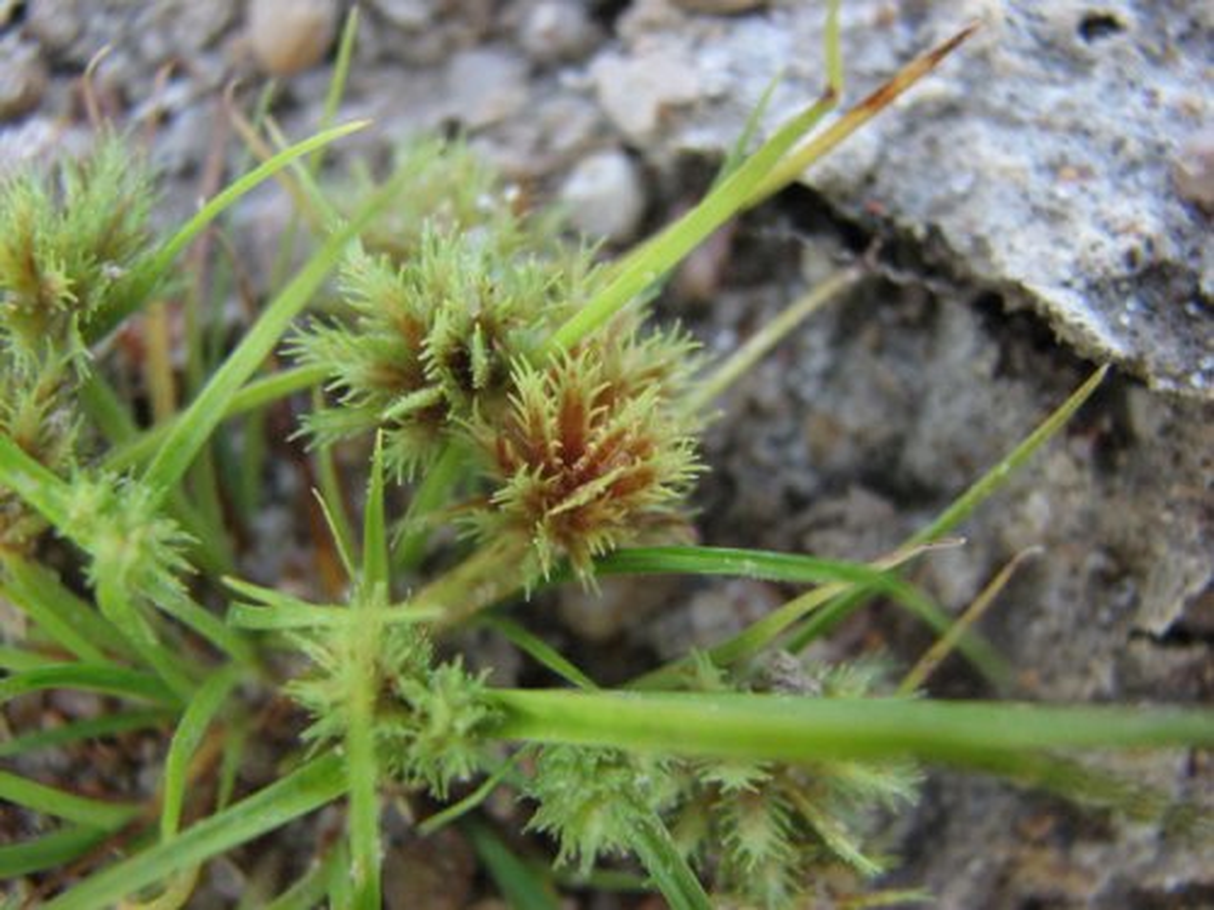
Compute the depth of the white pebble at (605, 197) in camera coordinates. Use cm.
=> 8.6
Does the cluster of spikelets at (503, 372) fit in 3 cm of space side to side? (Y/N)
=> Y
Report the depth value at the narrow grass-like leaf at (790, 610). Use cm.
=> 7.2
What is the maximum extent of the cluster of spikelets at (503, 372)? Use cm.
=> 1.7
